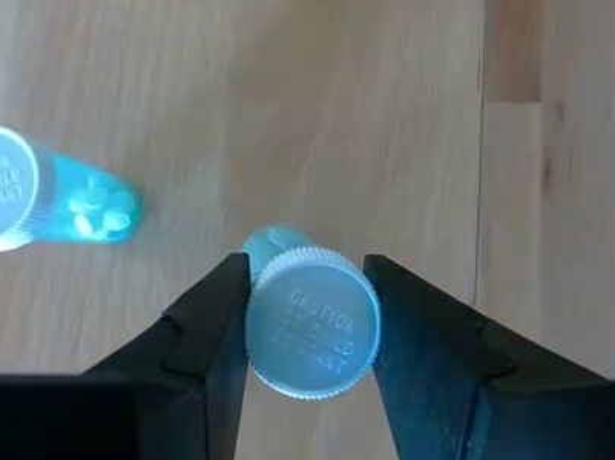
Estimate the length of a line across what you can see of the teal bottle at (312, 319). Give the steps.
True size ≈ 2.7 cm
Opposite edges: (311, 242), (314, 398)
Size in pixels = √((314 − 311)² + (398 − 242)²) = 156 px
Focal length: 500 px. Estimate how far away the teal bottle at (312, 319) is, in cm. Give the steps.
Distance = focal length × true size ÷ size in pixels = 500 × 2.7 ÷ 156 = 8.7 cm
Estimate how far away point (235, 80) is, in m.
0.164
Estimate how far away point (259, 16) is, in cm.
16.6
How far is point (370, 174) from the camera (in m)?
0.154
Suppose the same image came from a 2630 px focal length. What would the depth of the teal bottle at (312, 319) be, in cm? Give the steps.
Distance = focal length × true size ÷ size in pixels = 2630 × 2.7 ÷ 156 = 45.5 cm
